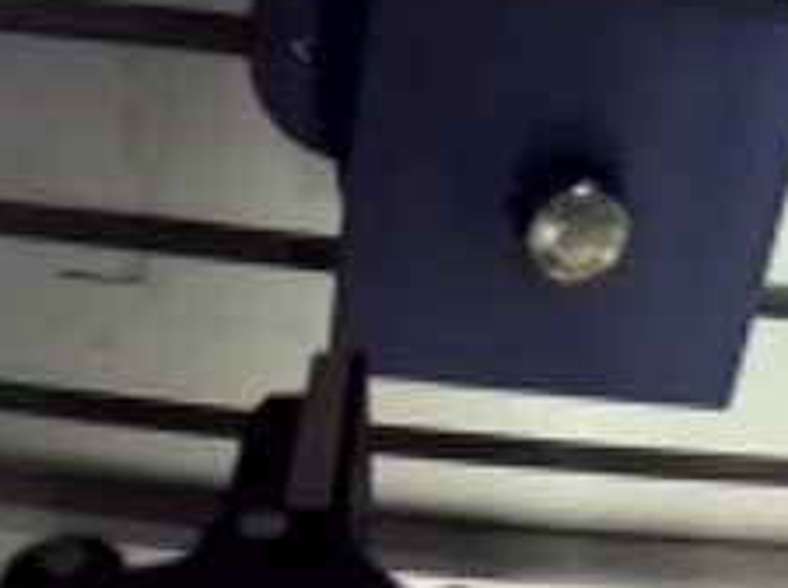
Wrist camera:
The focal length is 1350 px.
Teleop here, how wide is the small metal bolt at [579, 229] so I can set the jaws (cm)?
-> 1.7 cm
